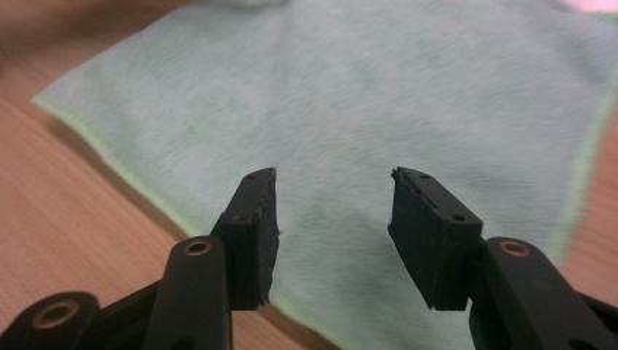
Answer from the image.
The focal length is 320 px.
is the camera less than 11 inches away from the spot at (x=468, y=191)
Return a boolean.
true

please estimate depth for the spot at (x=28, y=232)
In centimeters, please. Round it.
13 centimeters, roughly.

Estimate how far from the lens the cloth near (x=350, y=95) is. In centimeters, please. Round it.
The depth is 16 centimeters.

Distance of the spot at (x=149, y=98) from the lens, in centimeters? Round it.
I'd say 17 centimeters.

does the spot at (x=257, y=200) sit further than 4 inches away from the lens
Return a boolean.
false

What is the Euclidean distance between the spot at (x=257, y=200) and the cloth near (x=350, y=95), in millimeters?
Straight line: 101 millimeters.

